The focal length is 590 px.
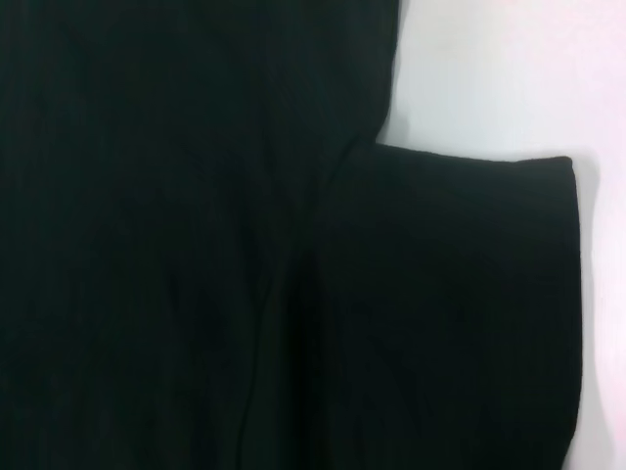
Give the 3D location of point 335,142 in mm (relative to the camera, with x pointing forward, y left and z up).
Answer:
(258, -7, 41)

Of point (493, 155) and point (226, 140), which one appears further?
point (226, 140)

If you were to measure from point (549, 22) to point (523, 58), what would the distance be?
0.055 feet

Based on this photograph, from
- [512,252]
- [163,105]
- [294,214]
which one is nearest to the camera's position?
[512,252]

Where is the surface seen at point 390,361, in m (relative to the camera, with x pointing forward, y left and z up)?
(0.225, -0.027, -0.047)

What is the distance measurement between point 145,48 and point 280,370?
0.194 meters

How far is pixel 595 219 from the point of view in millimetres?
209

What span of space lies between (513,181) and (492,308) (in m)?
0.048

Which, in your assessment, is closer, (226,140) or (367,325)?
(367,325)

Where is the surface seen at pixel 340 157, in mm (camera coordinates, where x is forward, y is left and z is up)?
(255, -10, 35)

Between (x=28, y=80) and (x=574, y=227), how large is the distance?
0.317 metres

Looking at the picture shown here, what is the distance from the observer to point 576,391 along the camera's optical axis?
197 mm

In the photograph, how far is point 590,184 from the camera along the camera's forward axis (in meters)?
0.212

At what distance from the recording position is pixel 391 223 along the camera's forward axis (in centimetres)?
23.7

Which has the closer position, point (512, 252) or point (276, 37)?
point (512, 252)

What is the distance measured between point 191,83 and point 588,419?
23.3 centimetres

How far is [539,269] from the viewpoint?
0.210 meters

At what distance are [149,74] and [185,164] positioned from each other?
0.062m

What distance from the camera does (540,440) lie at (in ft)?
0.648

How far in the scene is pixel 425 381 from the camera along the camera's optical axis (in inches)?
8.55

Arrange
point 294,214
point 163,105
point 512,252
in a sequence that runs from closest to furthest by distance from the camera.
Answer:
point 512,252
point 294,214
point 163,105

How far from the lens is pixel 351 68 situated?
10.42 inches

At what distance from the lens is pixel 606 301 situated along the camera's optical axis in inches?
7.90
